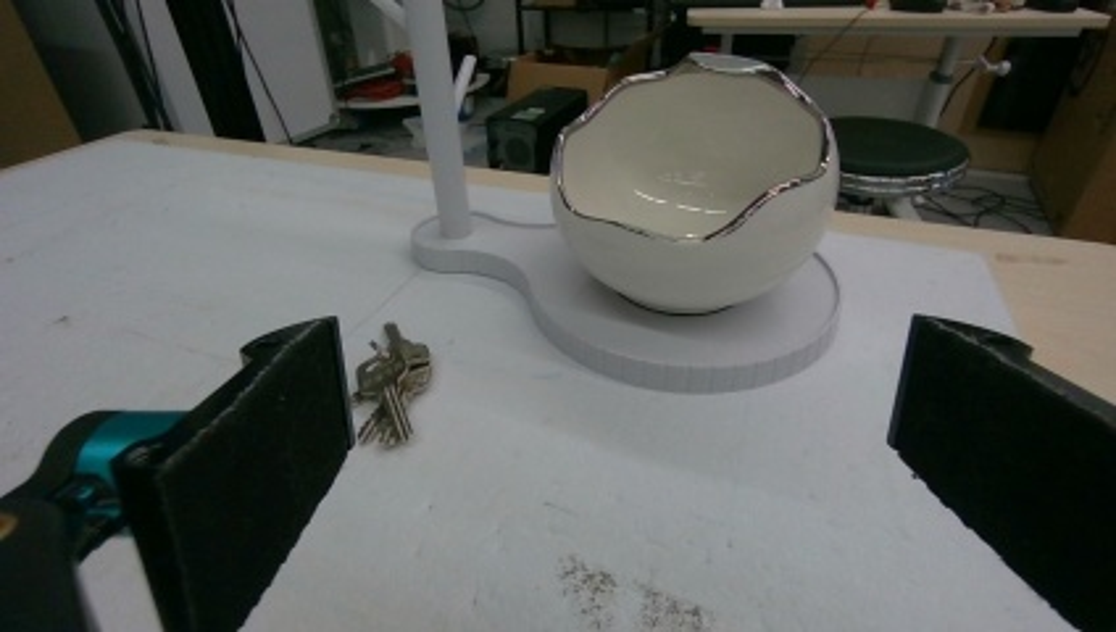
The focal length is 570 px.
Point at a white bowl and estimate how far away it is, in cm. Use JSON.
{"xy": [696, 164], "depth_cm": 31.9}
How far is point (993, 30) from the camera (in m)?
1.178
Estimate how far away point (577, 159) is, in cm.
29.9
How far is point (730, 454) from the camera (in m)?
0.233
